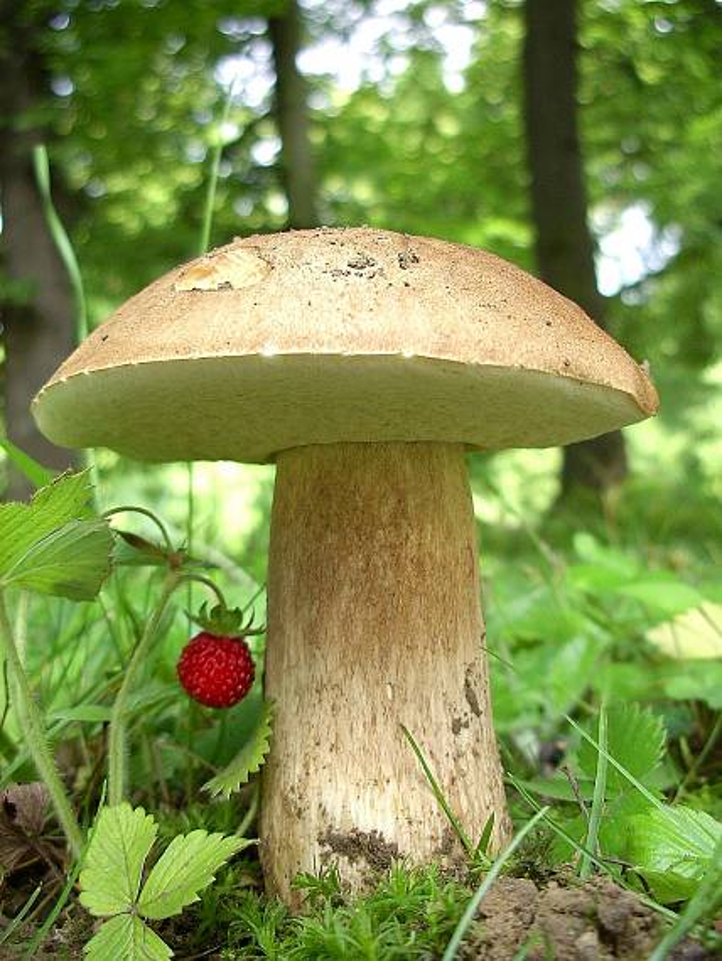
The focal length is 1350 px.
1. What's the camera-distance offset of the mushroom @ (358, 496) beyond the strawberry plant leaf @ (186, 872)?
approximately 4.2 cm
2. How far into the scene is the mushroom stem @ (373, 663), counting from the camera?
approximately 23.4 cm
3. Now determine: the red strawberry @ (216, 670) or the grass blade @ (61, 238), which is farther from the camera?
the grass blade
